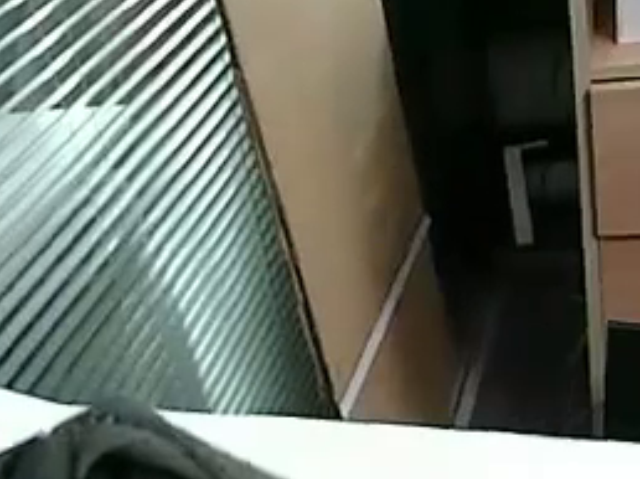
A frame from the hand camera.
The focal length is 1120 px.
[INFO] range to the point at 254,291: 1.43 m
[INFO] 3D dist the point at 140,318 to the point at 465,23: 1.18 m
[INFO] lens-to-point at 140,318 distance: 1.15 m
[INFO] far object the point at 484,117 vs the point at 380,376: the point at 484,117
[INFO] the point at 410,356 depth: 1.87 m
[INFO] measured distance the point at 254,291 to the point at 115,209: 0.36 m
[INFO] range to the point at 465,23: 2.14 m
